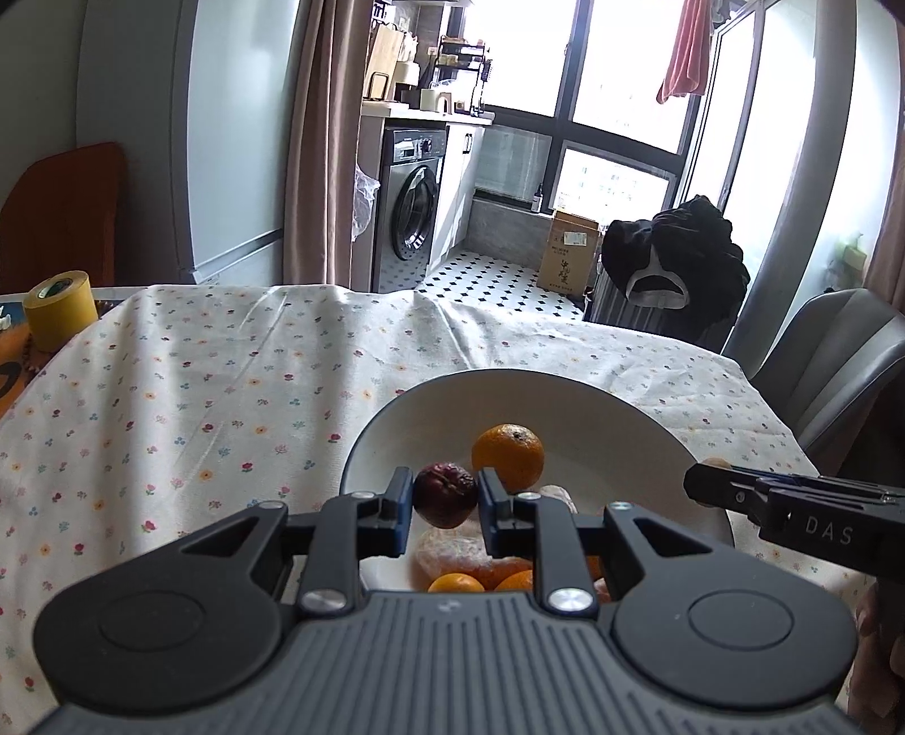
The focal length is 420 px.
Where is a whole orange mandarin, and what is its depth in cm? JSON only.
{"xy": [507, 457], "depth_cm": 21.2}
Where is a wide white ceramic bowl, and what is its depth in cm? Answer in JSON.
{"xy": [599, 407], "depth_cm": 25.8}
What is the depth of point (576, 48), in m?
1.857
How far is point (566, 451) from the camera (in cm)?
25.0
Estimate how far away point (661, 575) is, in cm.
6.1
